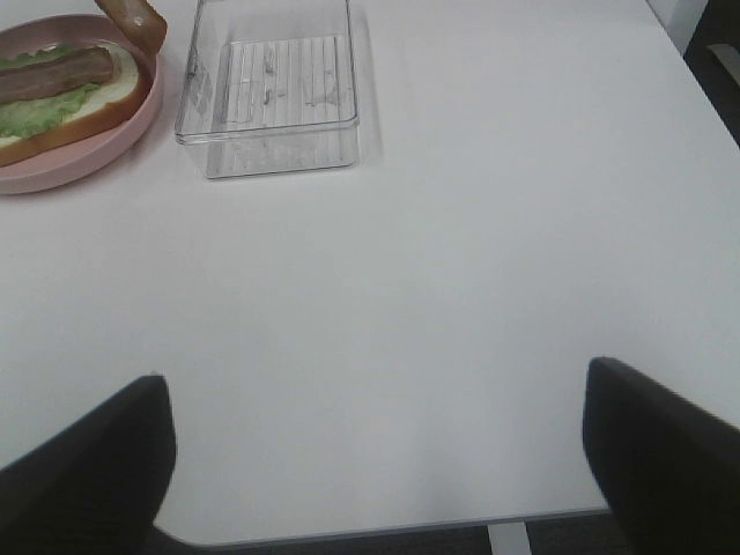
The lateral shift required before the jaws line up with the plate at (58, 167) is 0.223 m to the left.
